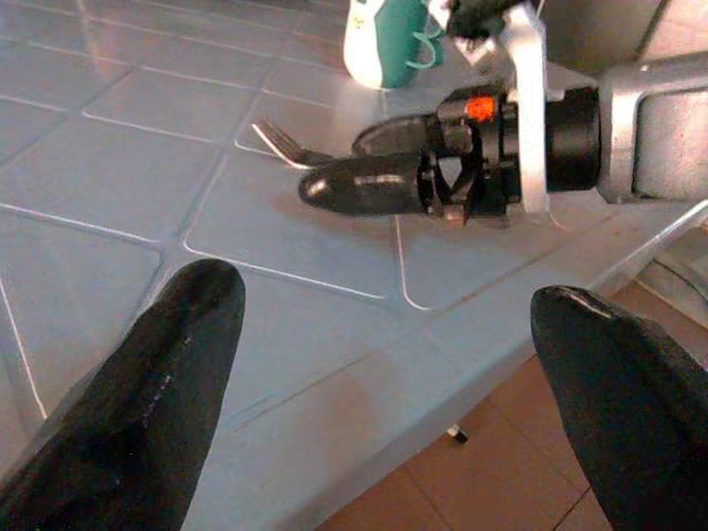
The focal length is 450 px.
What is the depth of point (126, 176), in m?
0.238
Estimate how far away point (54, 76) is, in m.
0.326
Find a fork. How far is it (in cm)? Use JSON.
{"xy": [303, 159], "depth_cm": 27.8}
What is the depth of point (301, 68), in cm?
42.1
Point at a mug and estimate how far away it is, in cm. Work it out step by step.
Location: (384, 38)
Edges: (344, 44), (438, 44)
Size in the image = 438 − 344 = 94 px
True size ≈ 8.6 cm
Depth = focal length × true size / size in the image = 450 × 8.6 / 94 = 41.2 cm
